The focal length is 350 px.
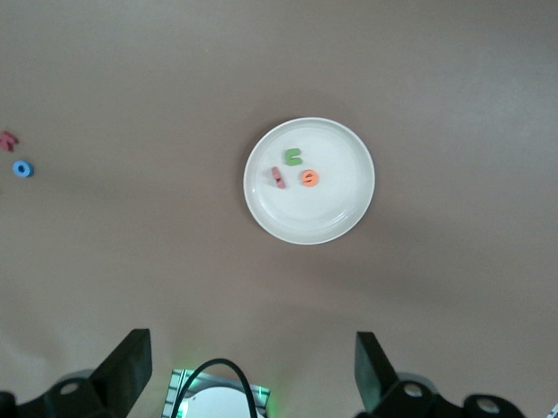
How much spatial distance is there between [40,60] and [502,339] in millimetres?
902

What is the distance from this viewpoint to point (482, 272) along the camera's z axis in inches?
23.77

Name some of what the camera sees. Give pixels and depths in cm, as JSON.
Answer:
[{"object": "beige plate", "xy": [336, 216], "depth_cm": 56.4}]

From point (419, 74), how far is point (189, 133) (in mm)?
350

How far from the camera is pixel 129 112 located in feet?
1.697

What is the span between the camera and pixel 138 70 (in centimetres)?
49.9

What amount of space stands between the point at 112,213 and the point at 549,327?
0.808 meters

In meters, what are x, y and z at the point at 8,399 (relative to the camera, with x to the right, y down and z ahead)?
(-0.084, 0.059, 0.107)

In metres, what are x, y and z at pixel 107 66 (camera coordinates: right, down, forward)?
(-0.245, -0.205, 0.497)

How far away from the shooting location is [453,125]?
52.6 cm

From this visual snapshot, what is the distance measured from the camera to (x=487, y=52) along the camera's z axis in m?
0.494

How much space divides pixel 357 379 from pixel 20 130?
600mm

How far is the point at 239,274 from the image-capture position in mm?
603

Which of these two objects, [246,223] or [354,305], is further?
[354,305]

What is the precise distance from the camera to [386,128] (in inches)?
20.73

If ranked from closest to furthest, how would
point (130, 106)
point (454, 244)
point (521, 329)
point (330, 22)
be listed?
point (330, 22) < point (130, 106) < point (454, 244) < point (521, 329)

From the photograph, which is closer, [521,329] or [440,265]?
[440,265]

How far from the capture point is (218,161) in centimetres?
54.1
